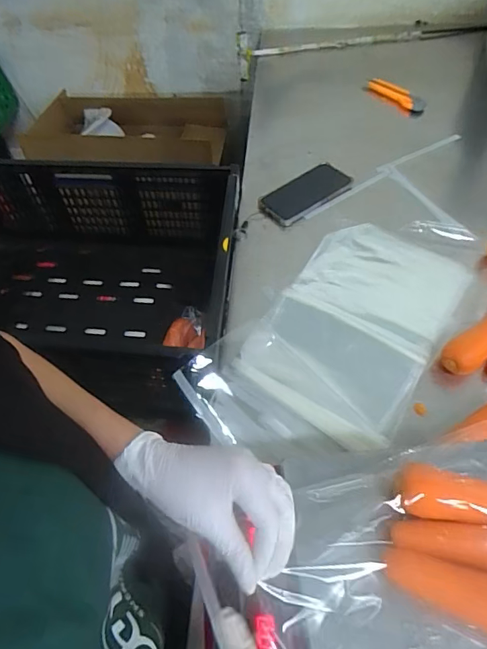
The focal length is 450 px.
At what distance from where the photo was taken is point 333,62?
1101 mm

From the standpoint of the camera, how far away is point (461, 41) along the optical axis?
3.555 feet

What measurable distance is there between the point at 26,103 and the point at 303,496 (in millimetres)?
1623

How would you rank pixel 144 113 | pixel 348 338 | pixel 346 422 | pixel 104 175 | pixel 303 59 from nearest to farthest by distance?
pixel 346 422, pixel 348 338, pixel 104 175, pixel 303 59, pixel 144 113

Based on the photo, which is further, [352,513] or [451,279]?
[451,279]

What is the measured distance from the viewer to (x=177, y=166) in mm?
789

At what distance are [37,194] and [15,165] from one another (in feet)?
0.248

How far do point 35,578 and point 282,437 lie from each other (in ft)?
1.236

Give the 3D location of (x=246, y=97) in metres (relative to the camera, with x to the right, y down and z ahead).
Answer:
(0.011, -0.717, 1.357)

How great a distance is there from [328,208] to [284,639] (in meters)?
0.622

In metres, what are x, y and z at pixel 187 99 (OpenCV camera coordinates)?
(-0.173, -0.689, 1.306)

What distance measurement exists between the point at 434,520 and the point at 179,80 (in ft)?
4.721

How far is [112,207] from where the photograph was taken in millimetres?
888

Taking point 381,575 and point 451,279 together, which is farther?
point 451,279

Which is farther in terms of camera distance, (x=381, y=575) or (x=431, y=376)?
(x=431, y=376)

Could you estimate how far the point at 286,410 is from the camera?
576 millimetres

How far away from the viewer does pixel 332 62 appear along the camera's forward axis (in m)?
1.103

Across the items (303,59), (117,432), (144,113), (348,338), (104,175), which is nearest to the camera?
(117,432)

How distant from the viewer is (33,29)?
128.9 cm

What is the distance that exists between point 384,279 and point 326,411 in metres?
0.233

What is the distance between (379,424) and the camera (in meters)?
0.561

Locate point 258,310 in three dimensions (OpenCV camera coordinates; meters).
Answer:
(0.021, -0.022, 0.635)

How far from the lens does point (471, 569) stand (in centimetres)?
37.4
